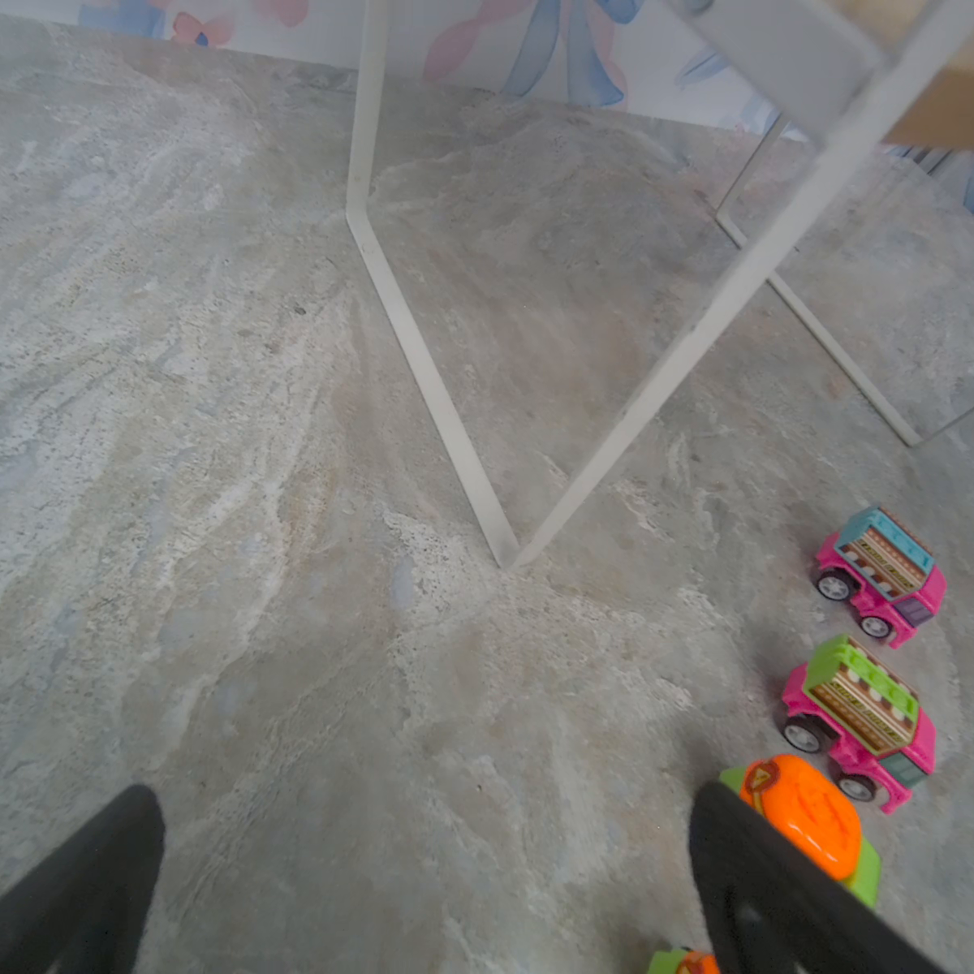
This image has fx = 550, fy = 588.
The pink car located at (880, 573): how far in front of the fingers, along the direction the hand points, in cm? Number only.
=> 12.9
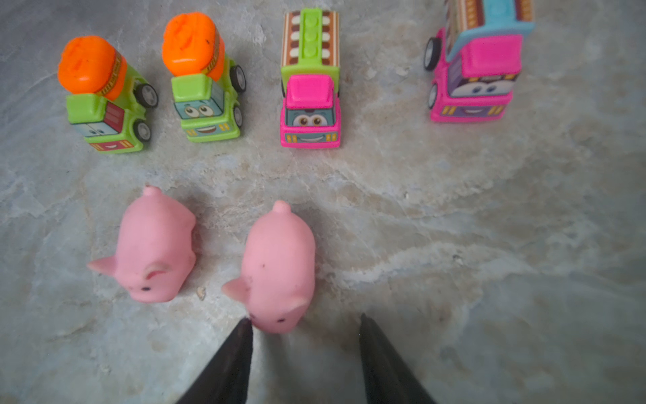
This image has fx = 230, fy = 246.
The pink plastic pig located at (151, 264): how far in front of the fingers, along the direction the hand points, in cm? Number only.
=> 1.2
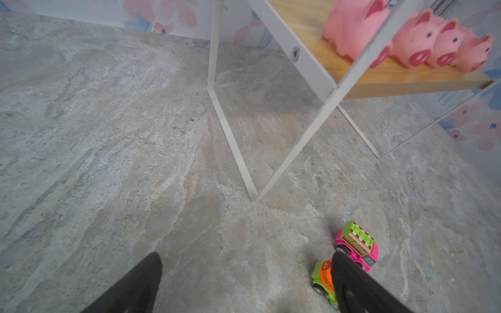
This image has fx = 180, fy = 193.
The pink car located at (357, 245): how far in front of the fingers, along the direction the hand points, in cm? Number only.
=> 7.7
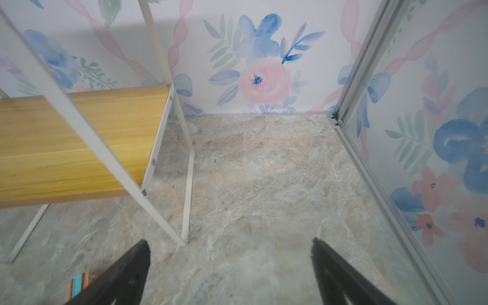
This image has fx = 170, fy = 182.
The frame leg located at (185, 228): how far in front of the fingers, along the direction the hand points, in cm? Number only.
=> 15.2
